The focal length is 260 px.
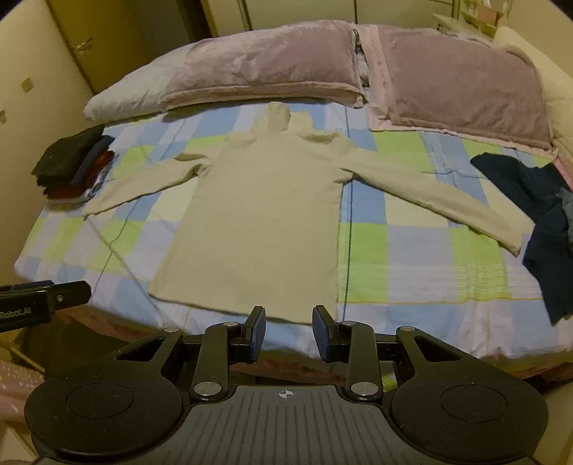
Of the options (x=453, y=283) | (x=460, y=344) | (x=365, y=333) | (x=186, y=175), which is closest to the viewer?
(x=365, y=333)

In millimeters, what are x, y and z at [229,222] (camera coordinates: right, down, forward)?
(-126, -61, 595)

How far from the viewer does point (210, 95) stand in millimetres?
828

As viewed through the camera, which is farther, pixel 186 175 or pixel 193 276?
pixel 186 175

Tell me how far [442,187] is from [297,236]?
0.380 meters

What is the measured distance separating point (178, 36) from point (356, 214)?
3.601 meters

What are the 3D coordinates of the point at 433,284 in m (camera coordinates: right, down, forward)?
(0.277, 0.066, 0.445)

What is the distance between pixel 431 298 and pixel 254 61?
89.7 centimetres

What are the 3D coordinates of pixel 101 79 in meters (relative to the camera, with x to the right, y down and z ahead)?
(-1.632, -1.510, 1.591)

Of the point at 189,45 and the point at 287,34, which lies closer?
the point at 287,34

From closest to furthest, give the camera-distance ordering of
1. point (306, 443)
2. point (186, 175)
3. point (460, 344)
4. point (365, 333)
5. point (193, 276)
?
point (306, 443)
point (365, 333)
point (460, 344)
point (193, 276)
point (186, 175)

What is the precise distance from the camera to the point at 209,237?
0.582m

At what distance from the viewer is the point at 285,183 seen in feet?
2.078

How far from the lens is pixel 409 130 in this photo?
682mm

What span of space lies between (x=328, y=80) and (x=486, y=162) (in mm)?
547

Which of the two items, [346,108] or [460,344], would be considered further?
[346,108]

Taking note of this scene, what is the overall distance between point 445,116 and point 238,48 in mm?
763

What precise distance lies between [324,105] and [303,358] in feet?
2.479

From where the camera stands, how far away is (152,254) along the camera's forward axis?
0.582m

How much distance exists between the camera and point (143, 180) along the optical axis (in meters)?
0.743

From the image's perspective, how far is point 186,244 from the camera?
22.88 inches

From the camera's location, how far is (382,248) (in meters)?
0.505

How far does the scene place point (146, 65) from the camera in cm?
106.0
